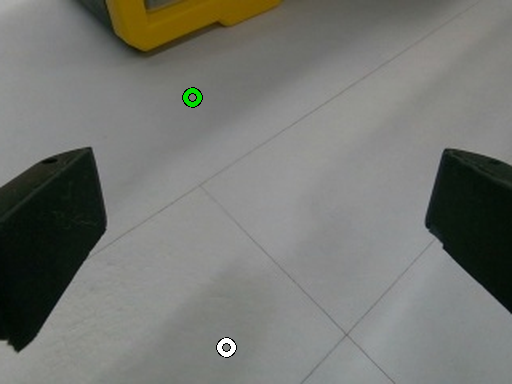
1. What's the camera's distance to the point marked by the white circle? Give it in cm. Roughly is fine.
Around 13 cm
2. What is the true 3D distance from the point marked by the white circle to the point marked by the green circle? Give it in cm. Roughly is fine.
Around 14 cm
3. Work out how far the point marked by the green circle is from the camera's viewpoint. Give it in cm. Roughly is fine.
Around 21 cm
